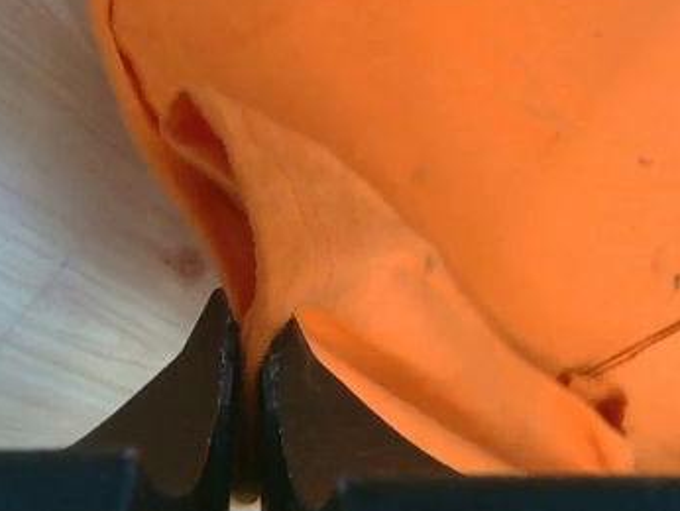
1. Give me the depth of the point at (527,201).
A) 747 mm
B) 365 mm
B
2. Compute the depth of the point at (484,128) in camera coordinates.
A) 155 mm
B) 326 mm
B
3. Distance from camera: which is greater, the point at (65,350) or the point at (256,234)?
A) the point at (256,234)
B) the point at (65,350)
B
